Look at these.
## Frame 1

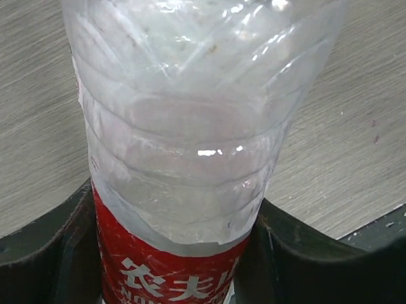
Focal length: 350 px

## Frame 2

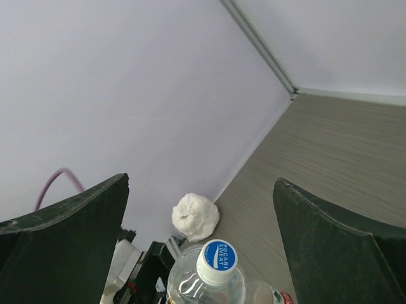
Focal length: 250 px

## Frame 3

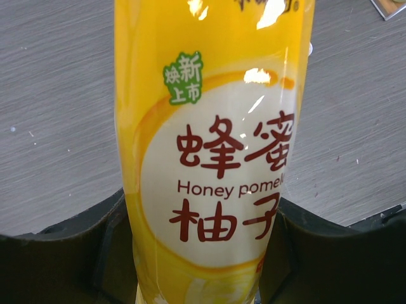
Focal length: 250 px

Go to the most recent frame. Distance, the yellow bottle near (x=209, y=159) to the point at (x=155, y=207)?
0.024 meters

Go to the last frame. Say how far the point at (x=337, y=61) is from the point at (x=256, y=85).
0.459 meters

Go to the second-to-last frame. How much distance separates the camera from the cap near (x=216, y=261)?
0.186 meters

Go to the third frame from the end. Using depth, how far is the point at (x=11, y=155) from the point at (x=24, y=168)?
0.016 meters

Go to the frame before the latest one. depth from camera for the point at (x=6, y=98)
0.610 meters

